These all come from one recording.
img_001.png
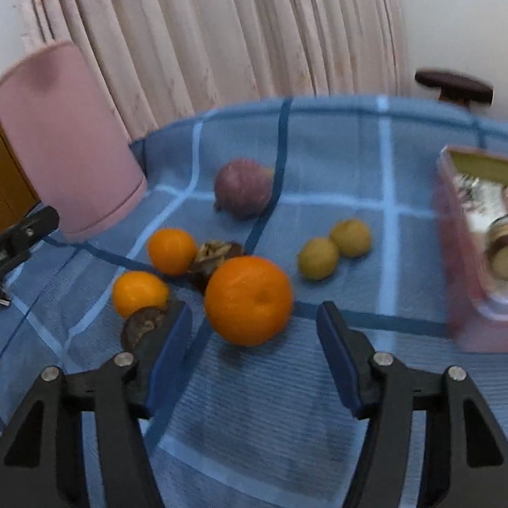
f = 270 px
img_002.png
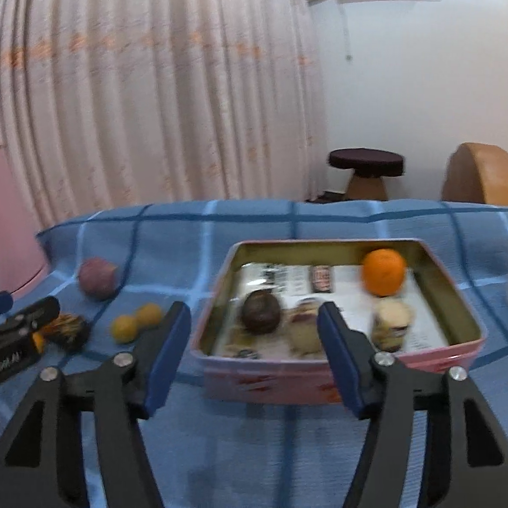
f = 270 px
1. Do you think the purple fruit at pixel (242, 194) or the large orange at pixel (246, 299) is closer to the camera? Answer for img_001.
The large orange.
